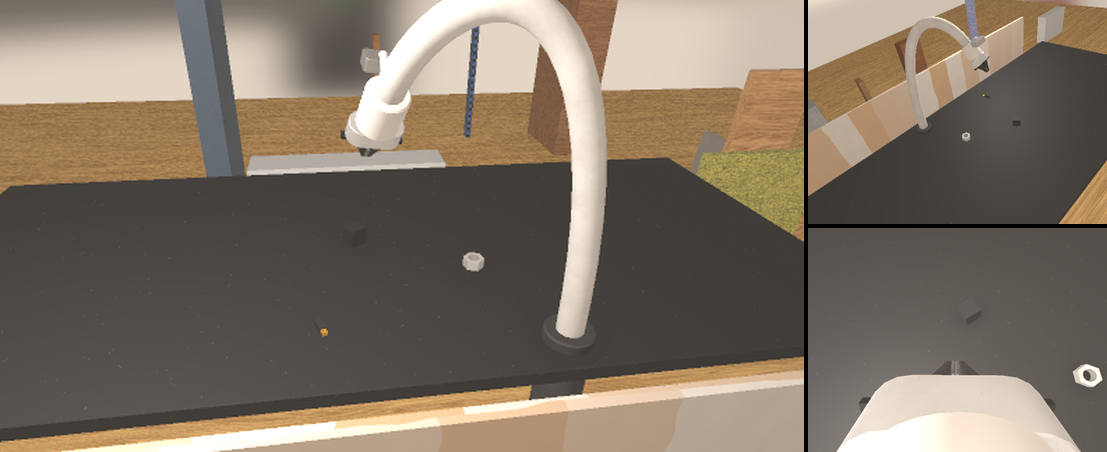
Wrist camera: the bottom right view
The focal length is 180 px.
[request] Please tell me the depth of the nut at (1093, 374) as seen from the camera.
[reply] About 0.371 metres.
[request] Please tell me the depth of point (1091, 350) as seen from the camera.
[reply] About 0.393 metres.
[request] Please tell me the depth of point (1090, 262) as seen from the camera.
[reply] About 0.442 metres.
[request] Please tell me the depth of point (827, 344) as seen from the camera.
[reply] About 0.483 metres.
[request] Please tell me the depth of point (1064, 382) as seen from the camera.
[reply] About 0.383 metres.
[request] Please tell me the depth of point (966, 341) as seen from the camera.
[reply] About 0.433 metres.
[request] Calculate the distance from the nut at (1093, 374) to point (975, 284).
[reply] About 0.324 metres.
